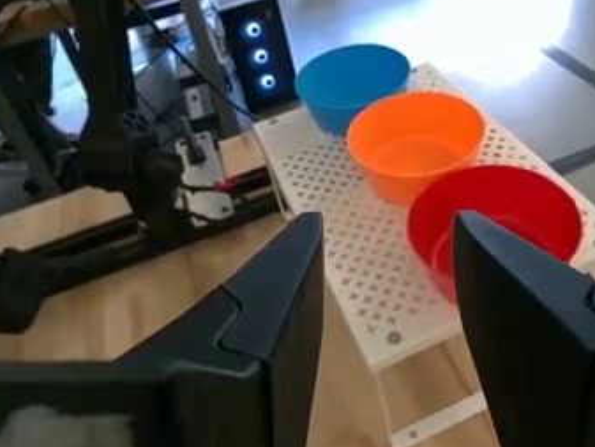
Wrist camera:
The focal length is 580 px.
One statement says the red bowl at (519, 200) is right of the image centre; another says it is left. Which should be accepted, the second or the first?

the first

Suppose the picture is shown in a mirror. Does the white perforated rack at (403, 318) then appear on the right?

no

